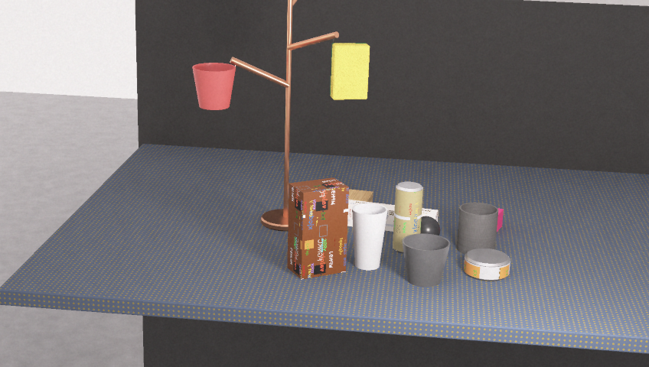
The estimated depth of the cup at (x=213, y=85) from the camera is two hundred six centimetres.
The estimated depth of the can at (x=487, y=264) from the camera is one hundred ninety-five centimetres.
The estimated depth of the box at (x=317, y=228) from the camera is one hundred ninety-three centimetres.
